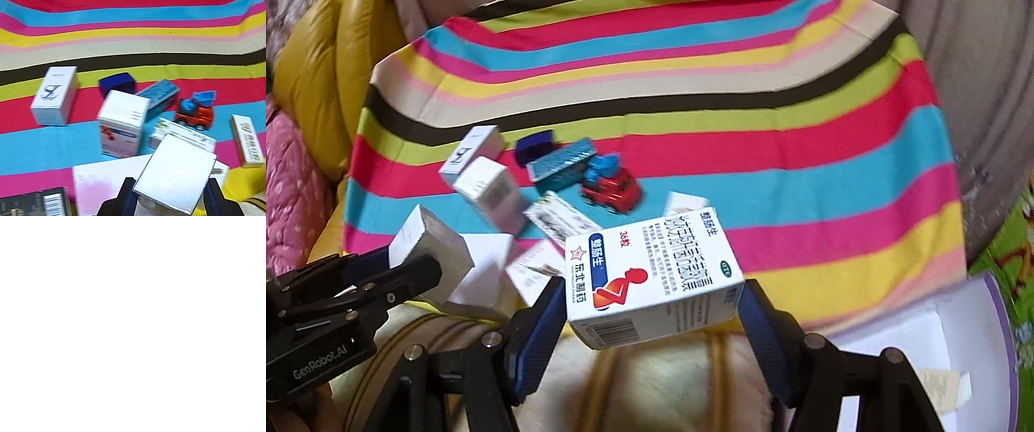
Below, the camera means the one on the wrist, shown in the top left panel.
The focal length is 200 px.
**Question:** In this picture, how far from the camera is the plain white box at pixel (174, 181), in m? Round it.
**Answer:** The plain white box at pixel (174, 181) sits 0.10 m from the camera.

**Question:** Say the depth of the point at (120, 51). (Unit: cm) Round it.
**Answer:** The depth of the point at (120, 51) is 39 cm.

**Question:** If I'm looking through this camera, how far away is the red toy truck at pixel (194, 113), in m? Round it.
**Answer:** Seen from the camera, the red toy truck at pixel (194, 113) lies at a depth of 0.25 m.

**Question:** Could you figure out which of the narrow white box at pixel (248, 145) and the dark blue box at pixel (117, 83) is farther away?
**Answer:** Of the narrow white box at pixel (248, 145) and the dark blue box at pixel (117, 83), the one with the larger depth is the dark blue box.

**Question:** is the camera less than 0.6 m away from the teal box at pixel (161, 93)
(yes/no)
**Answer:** Yes.

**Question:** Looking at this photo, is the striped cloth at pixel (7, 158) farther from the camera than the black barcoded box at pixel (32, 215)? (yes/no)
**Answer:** Yes.

